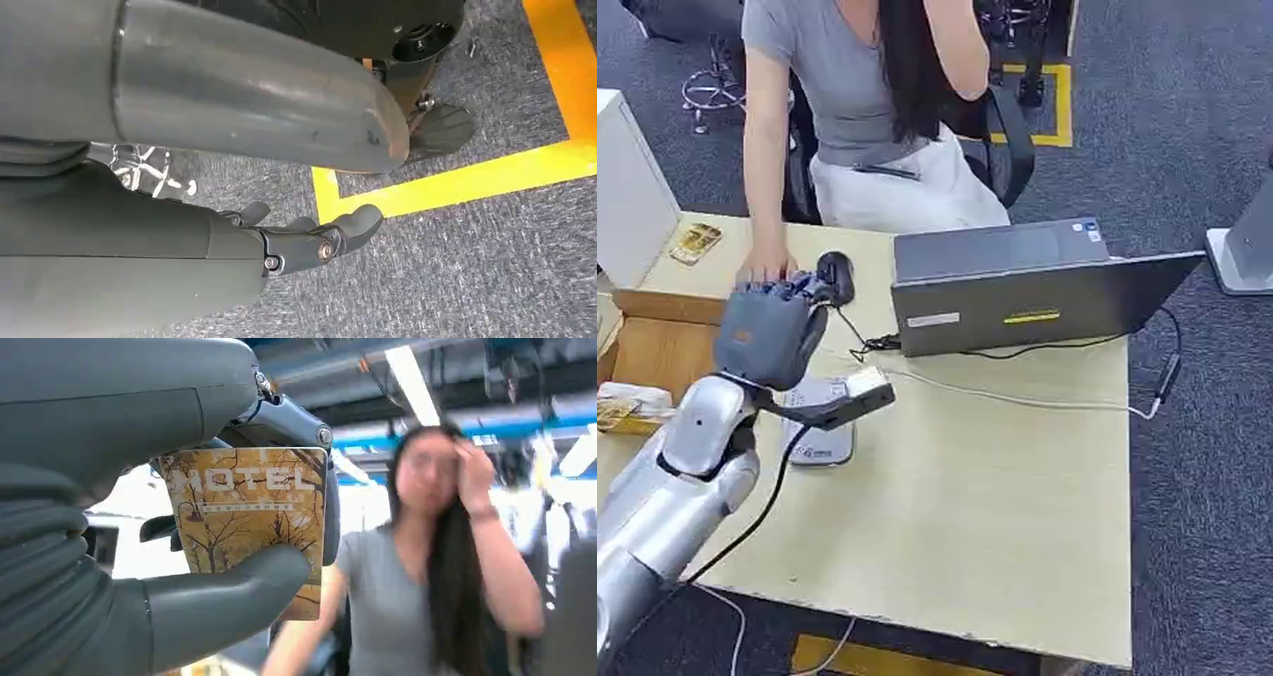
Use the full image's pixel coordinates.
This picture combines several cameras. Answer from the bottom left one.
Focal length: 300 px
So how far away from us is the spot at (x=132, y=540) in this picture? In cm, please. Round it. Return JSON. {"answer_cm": 47}
